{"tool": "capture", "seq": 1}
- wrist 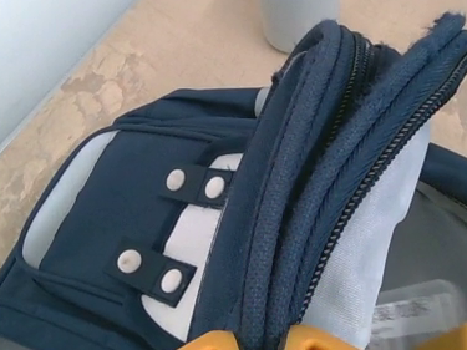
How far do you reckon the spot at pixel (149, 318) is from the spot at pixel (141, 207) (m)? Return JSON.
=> {"value_m": 0.076}
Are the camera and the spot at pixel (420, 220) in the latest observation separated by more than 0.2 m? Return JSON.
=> {"value": true}
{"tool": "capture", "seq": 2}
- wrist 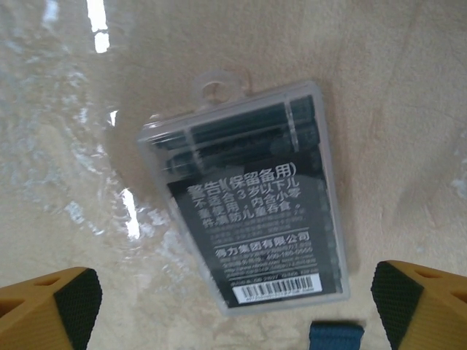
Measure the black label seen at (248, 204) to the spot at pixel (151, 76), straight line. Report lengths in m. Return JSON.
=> {"value_m": 0.051}
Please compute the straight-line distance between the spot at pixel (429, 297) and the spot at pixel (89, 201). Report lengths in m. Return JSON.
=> {"value_m": 0.113}
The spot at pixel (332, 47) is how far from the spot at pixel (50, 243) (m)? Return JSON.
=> {"value_m": 0.133}
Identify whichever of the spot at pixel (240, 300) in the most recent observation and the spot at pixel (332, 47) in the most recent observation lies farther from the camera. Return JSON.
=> {"value": "spot at pixel (240, 300) in the most recent observation"}
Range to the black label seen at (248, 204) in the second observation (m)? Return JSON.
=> {"value_m": 0.096}
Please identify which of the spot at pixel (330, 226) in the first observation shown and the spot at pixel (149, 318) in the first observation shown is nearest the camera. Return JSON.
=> {"value": "spot at pixel (330, 226) in the first observation shown"}
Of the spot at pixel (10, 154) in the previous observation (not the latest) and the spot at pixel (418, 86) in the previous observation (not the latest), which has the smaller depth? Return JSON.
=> {"value": "spot at pixel (418, 86) in the previous observation (not the latest)"}
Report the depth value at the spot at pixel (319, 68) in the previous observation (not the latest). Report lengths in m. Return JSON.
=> {"value_m": 0.104}
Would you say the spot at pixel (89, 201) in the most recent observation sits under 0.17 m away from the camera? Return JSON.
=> {"value": true}
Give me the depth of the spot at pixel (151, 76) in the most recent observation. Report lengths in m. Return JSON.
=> {"value_m": 0.086}
